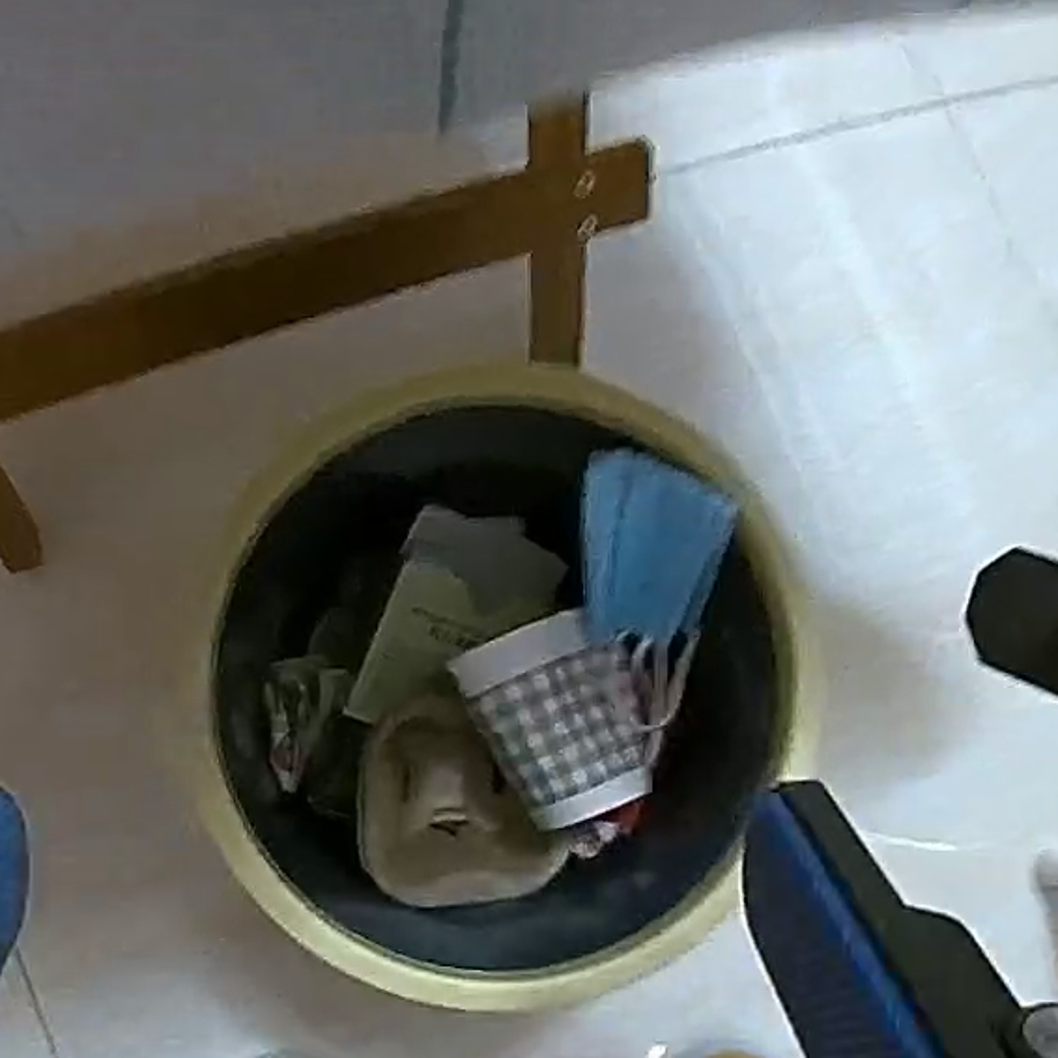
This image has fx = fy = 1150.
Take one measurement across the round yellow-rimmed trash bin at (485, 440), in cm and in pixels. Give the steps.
Real size ~ 23.6 cm
Edges: (348, 973), (642, 400)
Apparent size = sqrt((642 - 348)**2 + (973 - 400)**2) = 644 px
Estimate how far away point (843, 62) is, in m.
0.735
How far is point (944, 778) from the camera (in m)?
0.636
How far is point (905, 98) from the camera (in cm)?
73.0
